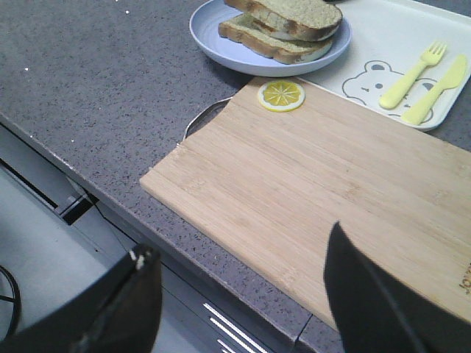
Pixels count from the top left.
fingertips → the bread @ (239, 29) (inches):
17.5
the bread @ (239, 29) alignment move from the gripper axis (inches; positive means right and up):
(0.1, 2.9)
